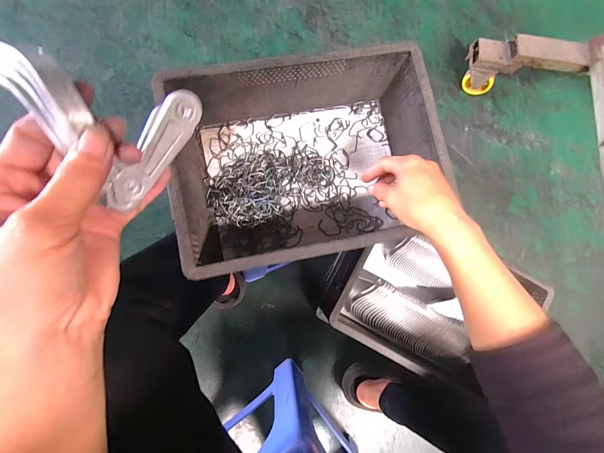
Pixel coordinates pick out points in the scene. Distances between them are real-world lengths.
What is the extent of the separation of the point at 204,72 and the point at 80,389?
0.325 m

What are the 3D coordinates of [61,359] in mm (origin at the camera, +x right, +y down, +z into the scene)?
(-119, 66, 140)

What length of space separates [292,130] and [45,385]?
40.9cm

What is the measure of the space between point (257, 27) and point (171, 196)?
0.674 meters

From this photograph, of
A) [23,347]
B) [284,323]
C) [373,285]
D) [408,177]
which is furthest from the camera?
[284,323]

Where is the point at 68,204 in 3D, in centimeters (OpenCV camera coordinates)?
(-11.0, -1.0, 13.3)

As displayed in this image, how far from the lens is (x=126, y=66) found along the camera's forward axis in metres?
0.715

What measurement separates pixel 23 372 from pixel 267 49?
83.0 cm

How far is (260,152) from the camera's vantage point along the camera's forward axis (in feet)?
1.459

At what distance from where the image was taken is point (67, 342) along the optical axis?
14.1 cm

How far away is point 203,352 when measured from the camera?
63.3cm

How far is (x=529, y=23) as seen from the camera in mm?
833

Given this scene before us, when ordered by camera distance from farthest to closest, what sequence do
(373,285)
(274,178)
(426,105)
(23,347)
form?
(373,285) → (274,178) → (426,105) → (23,347)

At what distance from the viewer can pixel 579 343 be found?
0.768 metres

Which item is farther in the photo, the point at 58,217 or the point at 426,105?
the point at 426,105

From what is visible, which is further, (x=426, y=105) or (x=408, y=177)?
(x=426, y=105)

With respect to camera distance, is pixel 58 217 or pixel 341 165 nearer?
pixel 58 217

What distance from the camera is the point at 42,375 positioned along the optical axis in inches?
5.33

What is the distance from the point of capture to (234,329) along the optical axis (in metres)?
0.658

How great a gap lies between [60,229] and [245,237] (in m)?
0.296

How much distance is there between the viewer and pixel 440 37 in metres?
0.813

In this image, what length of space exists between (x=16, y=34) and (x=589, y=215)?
1587 mm

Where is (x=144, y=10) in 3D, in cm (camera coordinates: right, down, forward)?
(-40.6, -55.7, 73.1)
